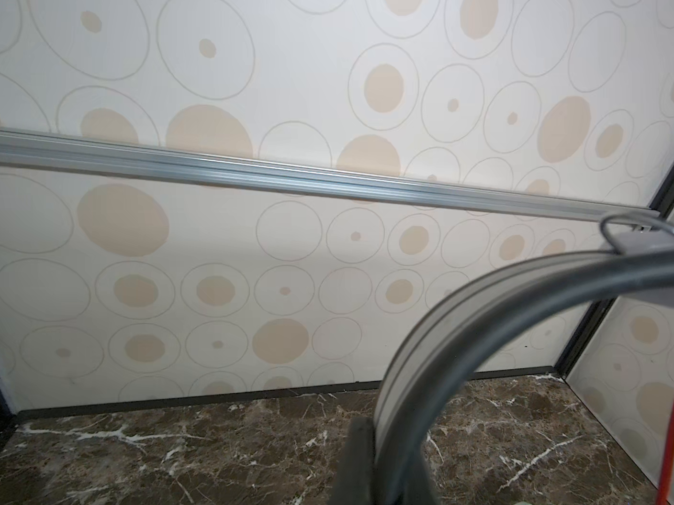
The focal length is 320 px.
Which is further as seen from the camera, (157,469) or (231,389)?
(231,389)

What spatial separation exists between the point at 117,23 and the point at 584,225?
0.820 meters

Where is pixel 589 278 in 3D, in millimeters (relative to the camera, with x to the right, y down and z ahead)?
(51, 5, 59)

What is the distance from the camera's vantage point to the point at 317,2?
0.395m

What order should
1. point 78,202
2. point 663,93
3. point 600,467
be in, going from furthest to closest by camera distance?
1. point 600,467
2. point 663,93
3. point 78,202

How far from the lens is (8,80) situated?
0.400m

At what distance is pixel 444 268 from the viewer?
24.60 inches

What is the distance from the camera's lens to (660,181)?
1.948ft

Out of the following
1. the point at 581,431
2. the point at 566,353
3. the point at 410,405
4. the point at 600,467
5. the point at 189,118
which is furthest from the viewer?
the point at 566,353

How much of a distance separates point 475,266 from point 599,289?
0.622 meters

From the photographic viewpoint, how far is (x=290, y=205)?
516 millimetres

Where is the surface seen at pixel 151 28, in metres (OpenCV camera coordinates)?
(-0.204, -0.235, 0.392)

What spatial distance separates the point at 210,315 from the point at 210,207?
0.191 meters

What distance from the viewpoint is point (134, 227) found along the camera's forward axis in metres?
0.498

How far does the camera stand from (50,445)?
0.548m

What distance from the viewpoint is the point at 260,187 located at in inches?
18.13

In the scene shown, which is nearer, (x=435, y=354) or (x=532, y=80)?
(x=435, y=354)

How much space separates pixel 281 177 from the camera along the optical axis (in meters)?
0.459

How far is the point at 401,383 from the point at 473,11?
0.509 meters

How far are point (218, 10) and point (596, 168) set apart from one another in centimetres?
66.2

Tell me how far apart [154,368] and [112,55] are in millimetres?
463

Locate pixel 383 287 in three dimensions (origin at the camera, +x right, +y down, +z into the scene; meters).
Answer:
(0.094, 0.064, 0.624)

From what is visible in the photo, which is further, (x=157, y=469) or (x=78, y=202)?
(x=157, y=469)
